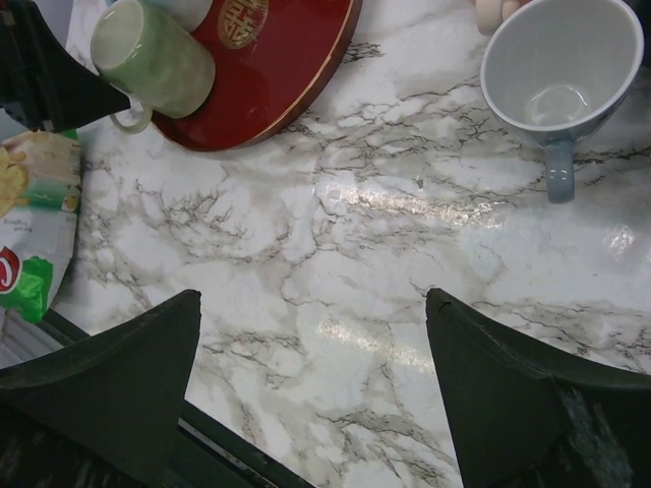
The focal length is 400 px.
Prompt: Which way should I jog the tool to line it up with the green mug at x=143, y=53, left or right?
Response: left

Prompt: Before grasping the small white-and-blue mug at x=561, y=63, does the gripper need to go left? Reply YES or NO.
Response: NO

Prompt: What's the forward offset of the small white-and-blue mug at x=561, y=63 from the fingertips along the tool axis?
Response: 15.6 cm

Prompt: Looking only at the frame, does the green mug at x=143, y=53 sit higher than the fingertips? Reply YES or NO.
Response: YES

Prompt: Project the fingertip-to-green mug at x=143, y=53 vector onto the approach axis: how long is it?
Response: 29.1 cm

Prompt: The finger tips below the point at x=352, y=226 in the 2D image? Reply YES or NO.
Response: YES

